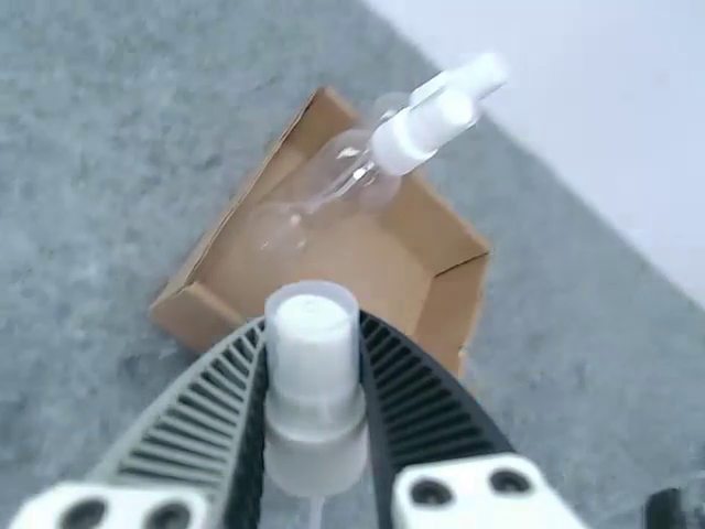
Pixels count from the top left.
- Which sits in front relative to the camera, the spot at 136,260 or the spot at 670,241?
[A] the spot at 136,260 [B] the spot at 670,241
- [A]
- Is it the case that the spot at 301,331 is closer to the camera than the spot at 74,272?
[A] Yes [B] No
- [A]
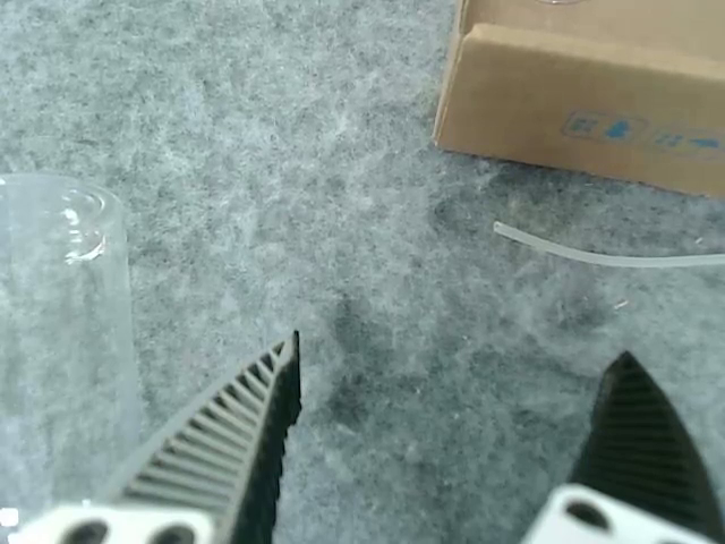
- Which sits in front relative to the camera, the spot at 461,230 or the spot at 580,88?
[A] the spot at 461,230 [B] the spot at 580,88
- [B]
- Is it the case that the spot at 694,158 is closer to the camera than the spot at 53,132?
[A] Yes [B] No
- [A]
